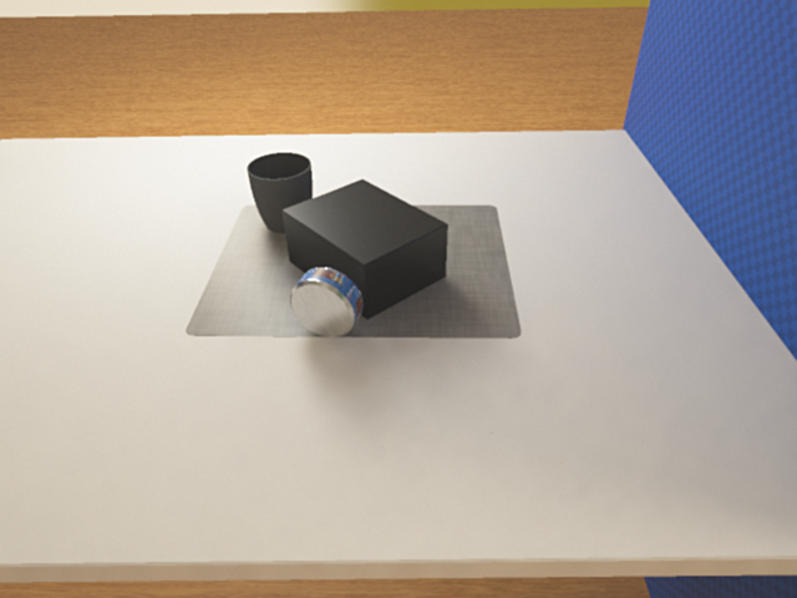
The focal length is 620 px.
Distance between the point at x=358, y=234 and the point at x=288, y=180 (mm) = 175 millimeters
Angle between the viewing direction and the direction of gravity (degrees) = 53°
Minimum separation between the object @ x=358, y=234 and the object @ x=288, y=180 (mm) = 51 millimeters
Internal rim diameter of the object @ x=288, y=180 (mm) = 92 millimeters
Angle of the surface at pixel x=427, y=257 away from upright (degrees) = 0°
